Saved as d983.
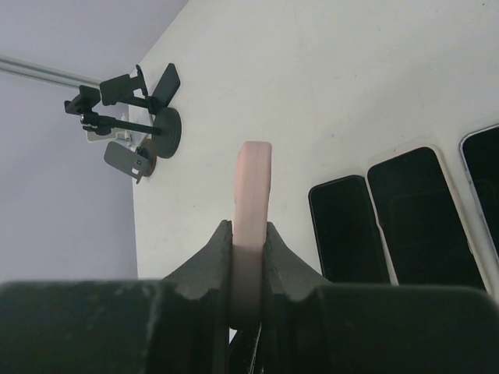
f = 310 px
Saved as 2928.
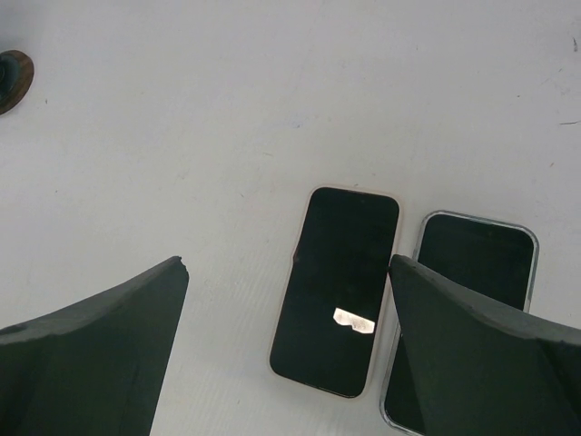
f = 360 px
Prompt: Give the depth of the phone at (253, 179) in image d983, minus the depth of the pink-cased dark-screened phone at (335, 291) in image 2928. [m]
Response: -0.135 metres.

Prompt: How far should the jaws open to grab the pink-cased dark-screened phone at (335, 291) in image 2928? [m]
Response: 0.069 metres.

